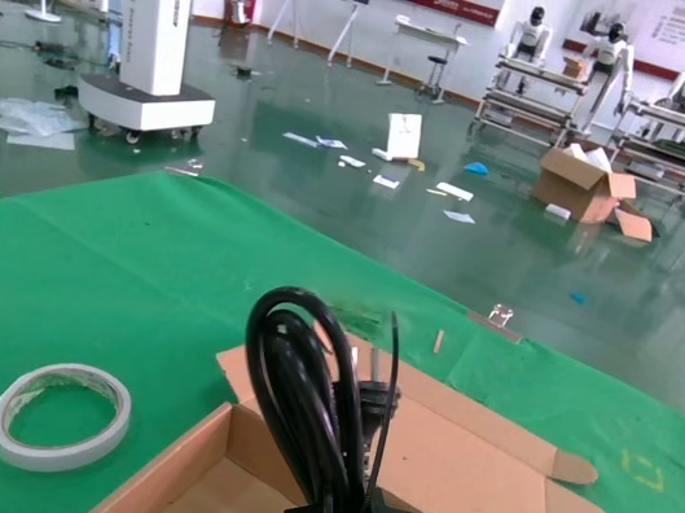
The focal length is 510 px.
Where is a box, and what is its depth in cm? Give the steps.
Location: (571, 184)
Opposite edges: (540, 174), (616, 202)
Size in pixels = √((616 - 540)² + (202 - 174)²) = 81 px
Physical size ≈ 57.4 cm
Distance = focal length × physical size / size in pixels = 510 × 57.4 / 81 = 361.4 cm
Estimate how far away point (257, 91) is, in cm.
453.9
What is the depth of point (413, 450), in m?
0.40
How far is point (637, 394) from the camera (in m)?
0.61
